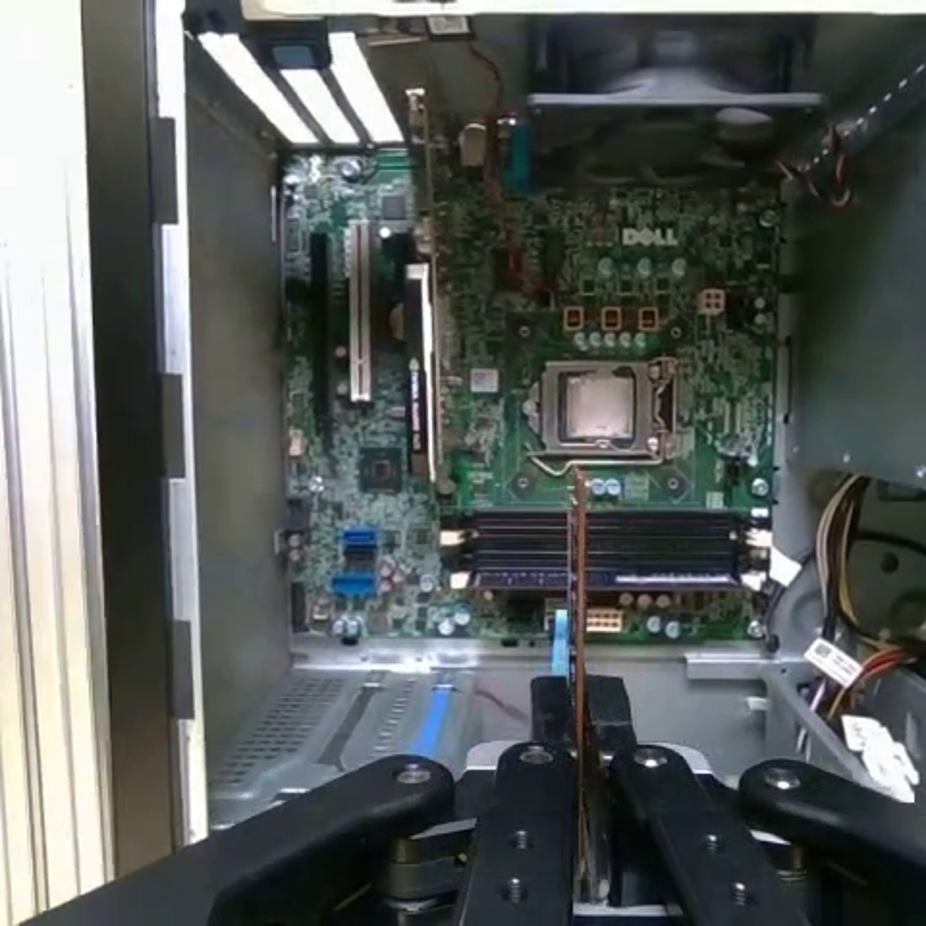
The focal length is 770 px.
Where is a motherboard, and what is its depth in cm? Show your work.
Pixel: (494, 342)
Edge pixels: (285, 393), (773, 399)
Size in pixels = sqrt((773 - 285)^2 + (399 - 393)^2) = 488 px
Real size ≈ 24.4 cm
Depth = focal length * real size / size in pixels = 770 * 24.4 / 488 = 38.5 cm
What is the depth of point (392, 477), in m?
0.386
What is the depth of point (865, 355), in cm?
29.6
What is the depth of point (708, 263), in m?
0.374
